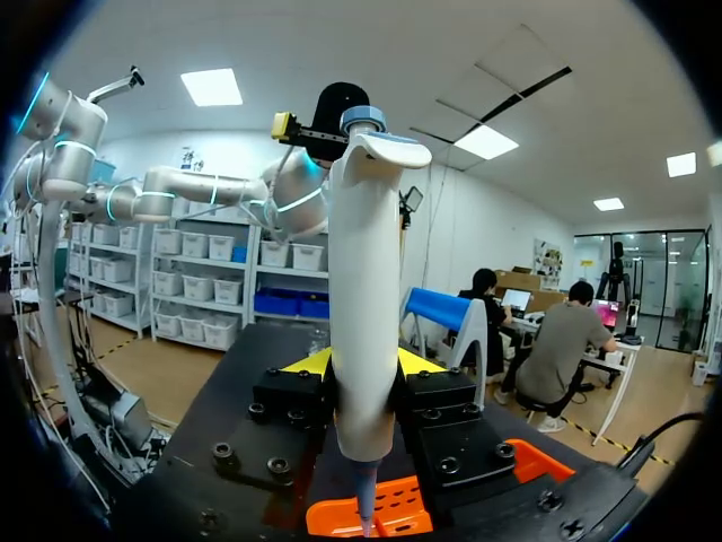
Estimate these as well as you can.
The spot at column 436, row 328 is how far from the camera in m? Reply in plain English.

Maybe 3.07 meters.

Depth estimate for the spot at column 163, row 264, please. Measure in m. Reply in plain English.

I'd say 2.09 meters.

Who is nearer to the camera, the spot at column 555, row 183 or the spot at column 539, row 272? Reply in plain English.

I'd say the spot at column 555, row 183.

